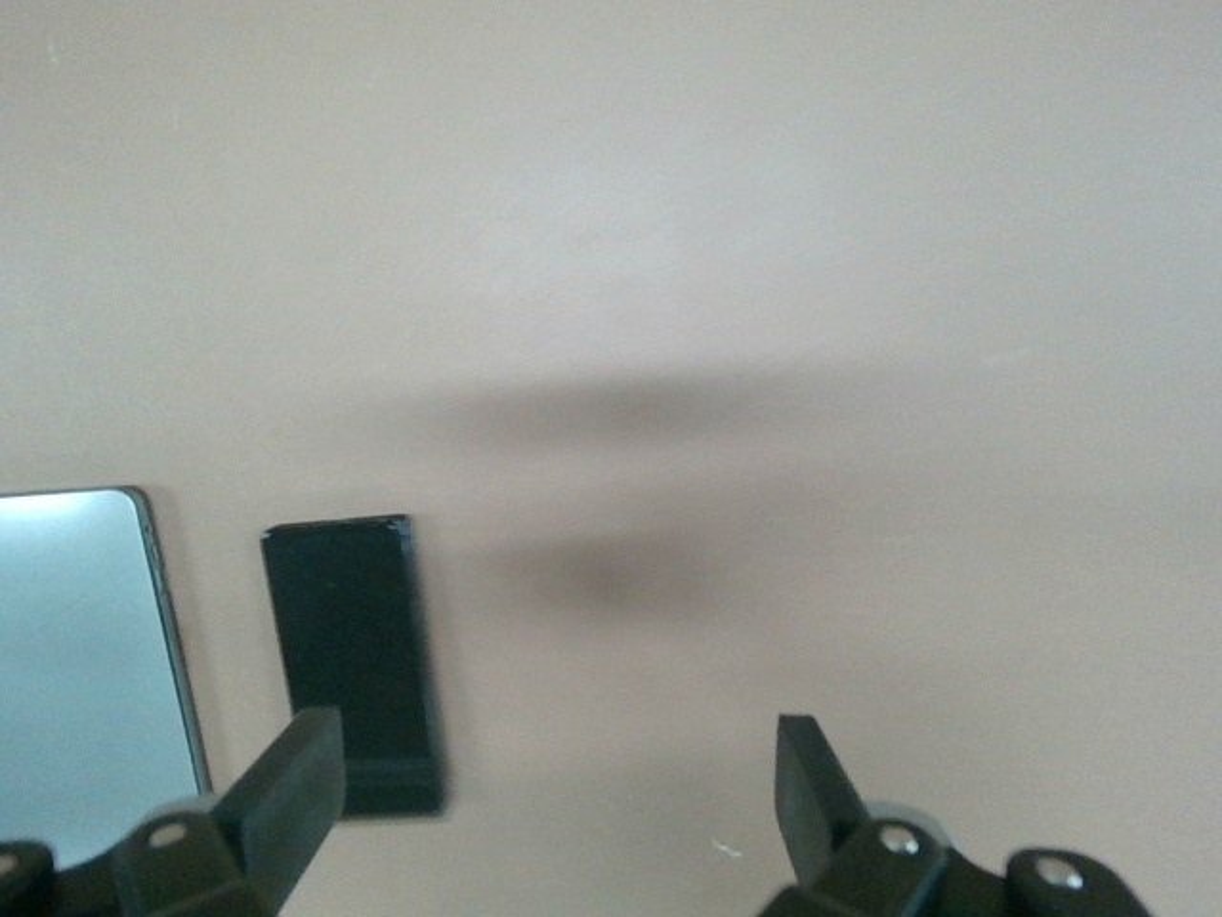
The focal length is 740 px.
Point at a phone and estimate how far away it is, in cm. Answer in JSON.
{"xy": [340, 577], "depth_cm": 35.7}
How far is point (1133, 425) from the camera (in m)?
0.344
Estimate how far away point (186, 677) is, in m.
0.375
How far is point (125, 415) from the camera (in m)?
0.350
